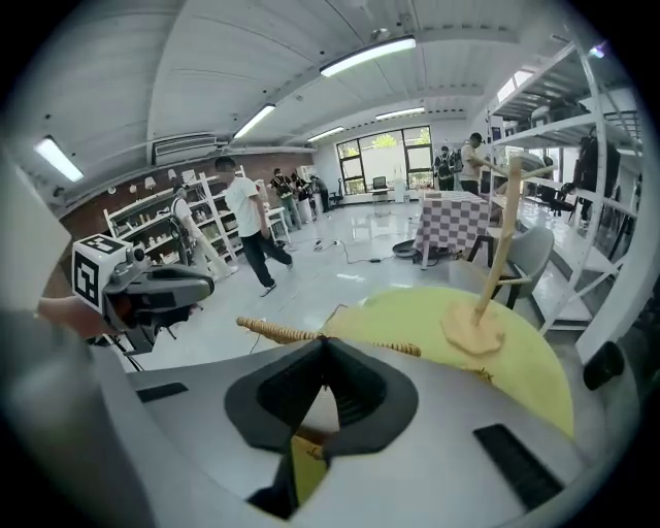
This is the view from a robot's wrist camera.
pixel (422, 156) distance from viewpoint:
4.1 m
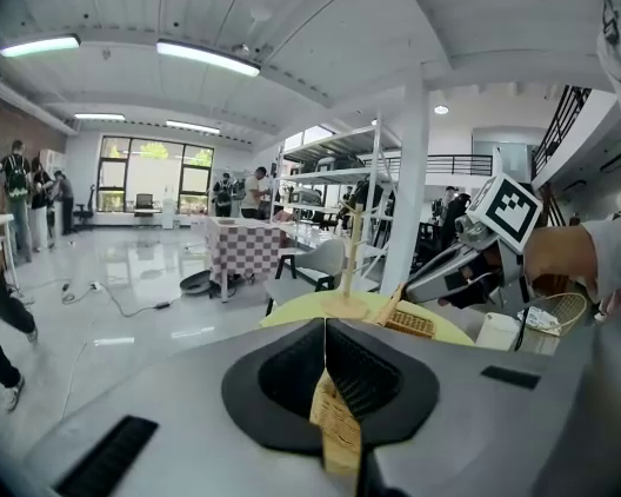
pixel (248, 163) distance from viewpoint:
5.1 m
